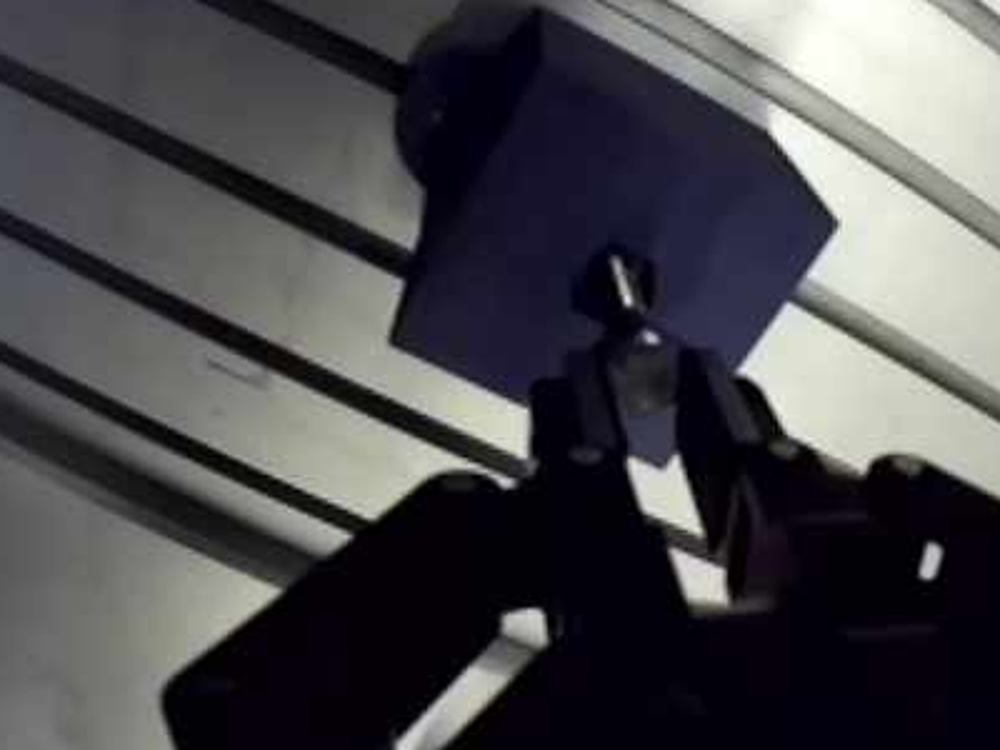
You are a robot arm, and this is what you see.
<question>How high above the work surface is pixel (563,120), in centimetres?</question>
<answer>7.0</answer>
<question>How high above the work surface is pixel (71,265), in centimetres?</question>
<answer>0.0</answer>
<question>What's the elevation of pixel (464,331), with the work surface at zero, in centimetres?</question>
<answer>7.1</answer>
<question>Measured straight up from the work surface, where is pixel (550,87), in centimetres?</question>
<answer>7.0</answer>
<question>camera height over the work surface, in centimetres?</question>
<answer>25.9</answer>
